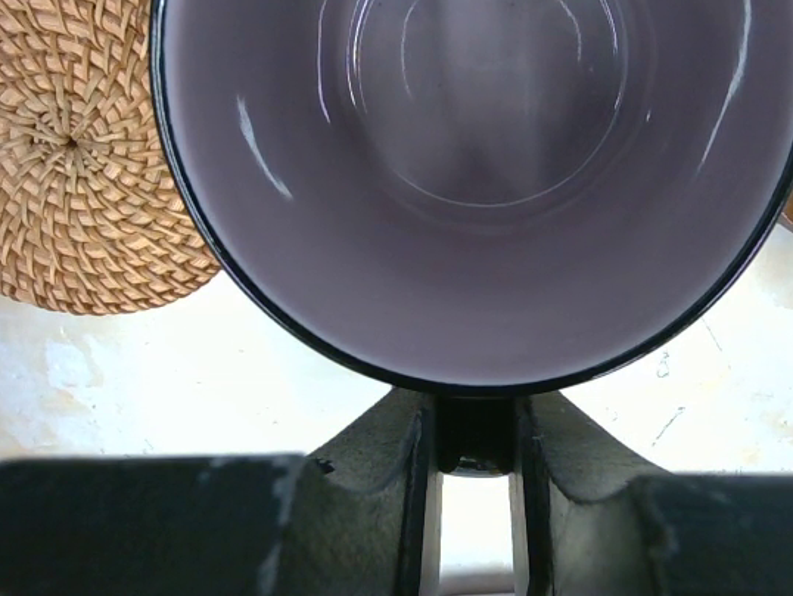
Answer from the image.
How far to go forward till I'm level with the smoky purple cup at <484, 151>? Roughly 4.8 centimetres ahead of the tips.
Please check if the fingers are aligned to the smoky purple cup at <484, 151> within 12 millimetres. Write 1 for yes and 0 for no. 0
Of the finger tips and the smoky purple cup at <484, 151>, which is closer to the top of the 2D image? The smoky purple cup at <484, 151> is nearer the top of the 2D image than the finger tips.
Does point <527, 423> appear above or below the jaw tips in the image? In the image, point <527, 423> is below the jaw tips.
